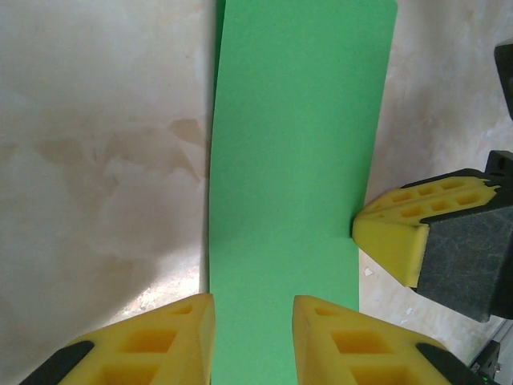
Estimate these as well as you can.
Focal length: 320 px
fingers to the paper near (x=296, y=144) how far
Use inches. Roughly is fine. Leave out the unit.
3
